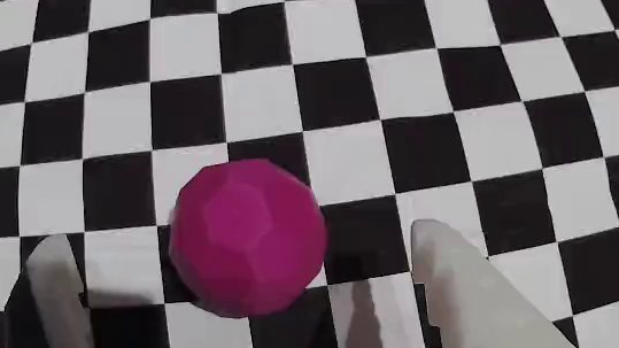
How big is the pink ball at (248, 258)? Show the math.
Actual size ≈ 3.2 cm
Edge pixels: (248, 160), (248, 315)
Size in pixels = 315 - 160 = 155 px
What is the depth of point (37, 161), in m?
0.149
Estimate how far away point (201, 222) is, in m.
0.117
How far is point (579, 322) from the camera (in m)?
0.145
